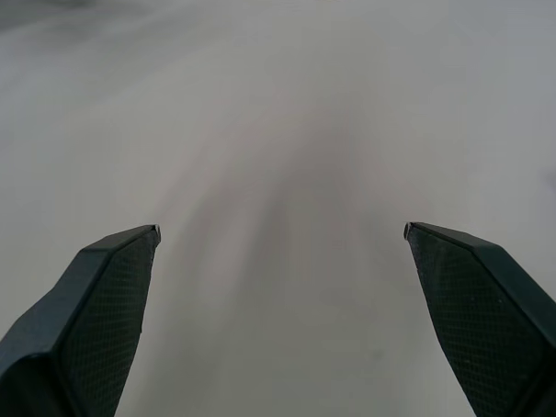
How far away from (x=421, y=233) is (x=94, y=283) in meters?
0.08

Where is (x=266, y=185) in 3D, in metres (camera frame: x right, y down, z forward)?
(-0.006, -0.012, 0.187)

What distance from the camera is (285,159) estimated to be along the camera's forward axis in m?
0.20

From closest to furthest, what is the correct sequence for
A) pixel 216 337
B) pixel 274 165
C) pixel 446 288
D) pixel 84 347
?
pixel 84 347
pixel 446 288
pixel 216 337
pixel 274 165

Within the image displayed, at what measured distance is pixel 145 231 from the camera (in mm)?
93

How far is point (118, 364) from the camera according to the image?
0.07m

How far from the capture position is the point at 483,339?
69 mm

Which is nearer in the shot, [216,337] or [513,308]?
[513,308]

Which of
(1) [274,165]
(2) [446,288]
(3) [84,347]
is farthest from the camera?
(1) [274,165]

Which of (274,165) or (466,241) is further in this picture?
(274,165)

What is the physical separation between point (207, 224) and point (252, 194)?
0.094 feet

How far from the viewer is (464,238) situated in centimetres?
8.2

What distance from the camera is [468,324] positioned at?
0.241ft

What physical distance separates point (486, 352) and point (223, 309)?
0.09 m

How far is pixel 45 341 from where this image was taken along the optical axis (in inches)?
2.12

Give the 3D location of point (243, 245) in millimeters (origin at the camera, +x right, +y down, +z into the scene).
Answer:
(-16, 17, 163)

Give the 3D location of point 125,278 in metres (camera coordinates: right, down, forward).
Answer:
(-0.032, 0.015, 0.076)

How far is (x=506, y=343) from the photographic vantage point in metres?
0.06

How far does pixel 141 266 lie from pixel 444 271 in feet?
0.23

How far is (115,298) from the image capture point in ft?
0.23

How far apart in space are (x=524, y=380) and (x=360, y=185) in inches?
5.35

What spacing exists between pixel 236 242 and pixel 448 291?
10.0cm
